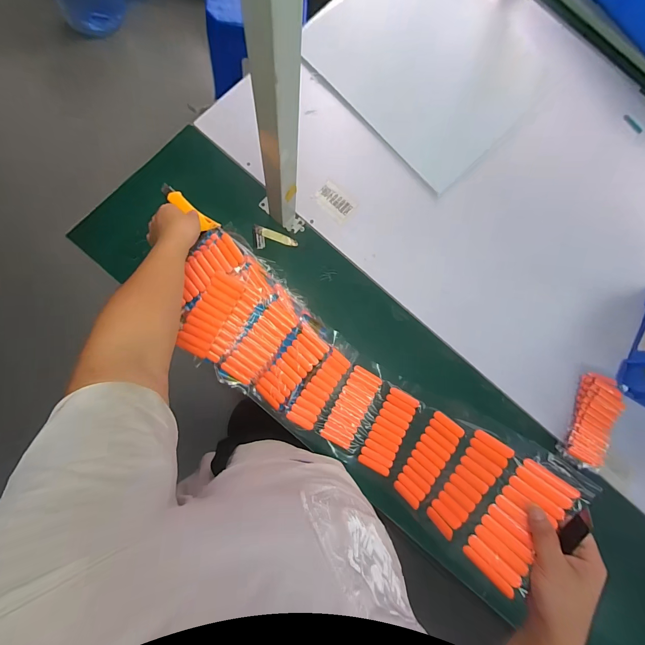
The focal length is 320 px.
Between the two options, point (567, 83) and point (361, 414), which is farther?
point (567, 83)

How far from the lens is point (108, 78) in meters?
1.763

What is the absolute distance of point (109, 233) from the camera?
668 millimetres

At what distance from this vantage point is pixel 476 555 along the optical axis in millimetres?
395

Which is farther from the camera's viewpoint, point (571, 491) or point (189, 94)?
point (189, 94)

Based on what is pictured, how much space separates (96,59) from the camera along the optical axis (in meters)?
1.690

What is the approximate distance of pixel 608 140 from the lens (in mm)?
856

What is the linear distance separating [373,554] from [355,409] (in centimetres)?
31.8

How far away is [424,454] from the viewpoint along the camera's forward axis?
1.787ft

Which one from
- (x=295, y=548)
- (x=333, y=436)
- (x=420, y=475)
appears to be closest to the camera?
(x=295, y=548)

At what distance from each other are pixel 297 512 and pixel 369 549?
0.114 m

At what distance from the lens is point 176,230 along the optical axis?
0.461m

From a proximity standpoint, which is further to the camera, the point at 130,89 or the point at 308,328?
the point at 130,89

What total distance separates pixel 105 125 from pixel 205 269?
2.007 metres

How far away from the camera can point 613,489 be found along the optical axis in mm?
690

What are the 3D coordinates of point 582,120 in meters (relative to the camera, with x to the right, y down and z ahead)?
(0.701, -0.544, 0.850)

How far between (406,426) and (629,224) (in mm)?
858

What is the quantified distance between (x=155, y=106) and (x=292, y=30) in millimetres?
2205

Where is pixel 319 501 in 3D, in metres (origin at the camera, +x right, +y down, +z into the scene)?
(-0.003, 0.172, 0.303)

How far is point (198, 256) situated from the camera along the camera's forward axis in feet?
1.969

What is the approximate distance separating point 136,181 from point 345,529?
2.465 feet

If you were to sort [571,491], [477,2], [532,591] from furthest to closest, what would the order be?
[477,2]
[571,491]
[532,591]

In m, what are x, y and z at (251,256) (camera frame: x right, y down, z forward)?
(-0.134, -0.124, 0.595)
